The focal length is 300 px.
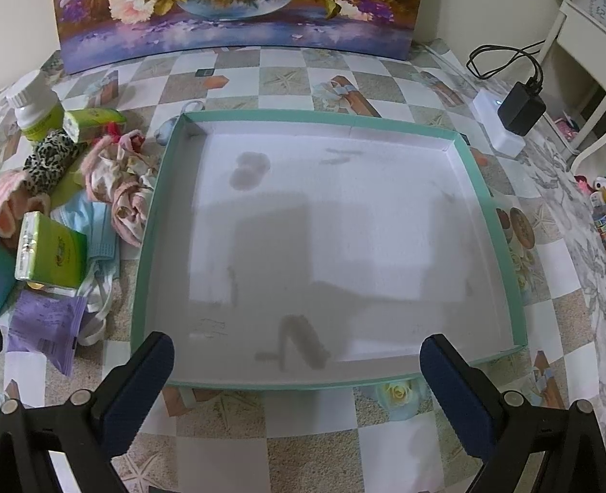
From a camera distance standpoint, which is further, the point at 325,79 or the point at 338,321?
the point at 325,79

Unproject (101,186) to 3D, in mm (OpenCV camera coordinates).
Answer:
(-162, -49, 196)

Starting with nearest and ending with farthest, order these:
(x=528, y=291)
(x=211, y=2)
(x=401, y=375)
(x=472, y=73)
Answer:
(x=401, y=375), (x=528, y=291), (x=211, y=2), (x=472, y=73)

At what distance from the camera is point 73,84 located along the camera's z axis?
12.50 inches

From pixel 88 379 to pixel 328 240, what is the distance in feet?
0.722

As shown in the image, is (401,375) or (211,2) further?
(211,2)

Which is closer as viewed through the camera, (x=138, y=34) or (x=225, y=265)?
(x=225, y=265)

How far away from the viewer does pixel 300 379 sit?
0.605 ft

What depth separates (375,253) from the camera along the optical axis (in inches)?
9.13

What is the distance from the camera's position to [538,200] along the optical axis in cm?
30.3

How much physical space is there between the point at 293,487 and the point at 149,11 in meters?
0.577

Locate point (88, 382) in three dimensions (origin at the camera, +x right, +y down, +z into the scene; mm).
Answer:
(-161, 103, 162)

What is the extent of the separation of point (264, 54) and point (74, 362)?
433mm

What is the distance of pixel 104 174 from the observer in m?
0.193

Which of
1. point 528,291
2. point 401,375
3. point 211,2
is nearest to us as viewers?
point 401,375

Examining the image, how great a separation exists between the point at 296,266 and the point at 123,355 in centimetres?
14.8

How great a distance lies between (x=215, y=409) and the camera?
0.559ft

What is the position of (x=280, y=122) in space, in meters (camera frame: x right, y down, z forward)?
(-0.021, -0.120, 0.269)

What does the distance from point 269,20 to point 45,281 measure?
16.92 inches

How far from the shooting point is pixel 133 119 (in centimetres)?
28.1

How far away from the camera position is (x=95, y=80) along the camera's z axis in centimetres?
32.1

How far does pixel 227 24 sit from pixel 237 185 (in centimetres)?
29.7

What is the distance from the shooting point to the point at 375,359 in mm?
195
